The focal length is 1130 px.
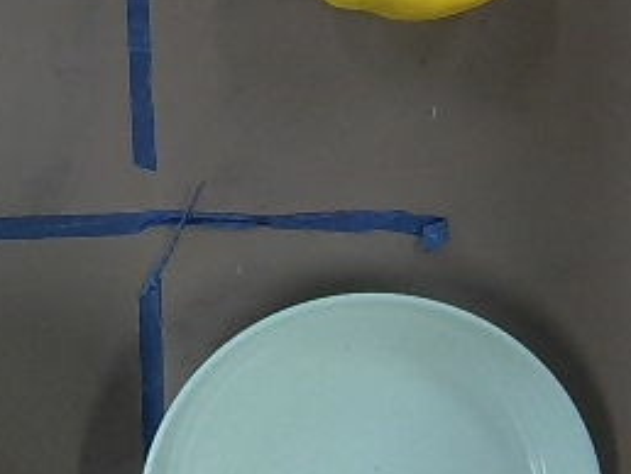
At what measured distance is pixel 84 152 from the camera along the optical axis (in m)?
0.487

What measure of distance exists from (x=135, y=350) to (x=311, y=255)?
88mm

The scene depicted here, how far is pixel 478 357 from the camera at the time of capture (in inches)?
19.79

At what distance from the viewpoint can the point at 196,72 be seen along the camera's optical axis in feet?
1.604

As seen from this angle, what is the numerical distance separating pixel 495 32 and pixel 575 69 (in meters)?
0.039

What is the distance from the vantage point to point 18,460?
1.637 ft

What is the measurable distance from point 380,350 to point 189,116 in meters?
0.130

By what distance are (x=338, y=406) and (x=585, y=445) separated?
0.105 m

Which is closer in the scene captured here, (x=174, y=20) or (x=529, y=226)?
(x=174, y=20)

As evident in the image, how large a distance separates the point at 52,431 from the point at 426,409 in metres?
0.164

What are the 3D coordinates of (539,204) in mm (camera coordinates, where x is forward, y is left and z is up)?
(516, -97, 15)

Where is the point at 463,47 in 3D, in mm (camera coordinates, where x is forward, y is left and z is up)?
(503, -64, 83)

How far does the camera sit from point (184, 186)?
19.47 inches

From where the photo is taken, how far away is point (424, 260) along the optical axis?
1.682ft

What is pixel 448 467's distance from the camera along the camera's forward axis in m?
0.515

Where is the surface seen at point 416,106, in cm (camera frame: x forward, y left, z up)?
(50.4, -4.4, 5.8)

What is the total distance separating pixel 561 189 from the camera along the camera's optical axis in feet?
1.696

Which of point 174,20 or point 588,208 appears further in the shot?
point 588,208

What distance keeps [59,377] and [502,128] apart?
0.224 meters

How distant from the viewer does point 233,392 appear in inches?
19.40
